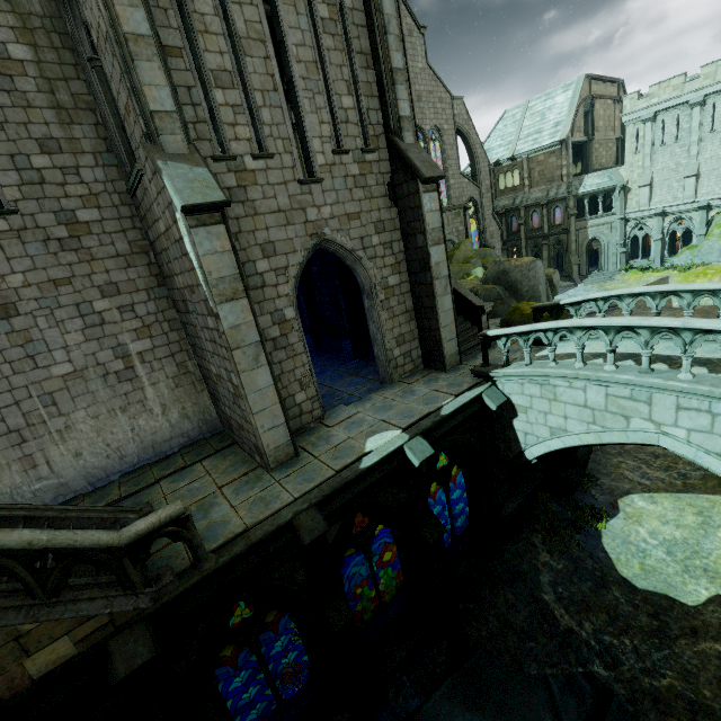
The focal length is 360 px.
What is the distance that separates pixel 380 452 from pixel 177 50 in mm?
9644

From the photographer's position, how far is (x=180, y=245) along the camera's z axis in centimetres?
774

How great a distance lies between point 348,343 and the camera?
1560cm

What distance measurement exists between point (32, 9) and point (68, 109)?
2058mm

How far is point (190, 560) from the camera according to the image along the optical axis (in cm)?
655

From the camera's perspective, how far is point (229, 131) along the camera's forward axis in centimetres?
821

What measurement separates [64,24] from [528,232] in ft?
144

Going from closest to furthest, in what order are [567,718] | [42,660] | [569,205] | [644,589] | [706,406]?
[42,660]
[706,406]
[567,718]
[644,589]
[569,205]

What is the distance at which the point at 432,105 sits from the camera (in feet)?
105

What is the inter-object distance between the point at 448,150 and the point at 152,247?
32.3 m

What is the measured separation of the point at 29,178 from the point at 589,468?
20810 mm

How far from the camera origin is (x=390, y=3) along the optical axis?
971 centimetres

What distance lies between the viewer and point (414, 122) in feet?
36.2

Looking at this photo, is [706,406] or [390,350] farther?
[390,350]

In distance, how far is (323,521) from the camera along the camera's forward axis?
23.8 feet

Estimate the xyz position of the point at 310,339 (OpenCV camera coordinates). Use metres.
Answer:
(-2.56, -1.06, 18.38)

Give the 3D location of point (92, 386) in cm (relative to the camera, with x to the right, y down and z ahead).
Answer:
(-717, 71, 966)

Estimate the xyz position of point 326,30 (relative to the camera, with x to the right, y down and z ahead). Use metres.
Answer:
(-0.88, -8.48, 9.27)

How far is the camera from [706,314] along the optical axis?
1037 inches

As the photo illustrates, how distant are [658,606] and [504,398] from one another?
695cm

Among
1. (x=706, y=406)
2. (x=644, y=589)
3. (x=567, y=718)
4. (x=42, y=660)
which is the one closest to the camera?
(x=42, y=660)

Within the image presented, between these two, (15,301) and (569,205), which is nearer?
(15,301)
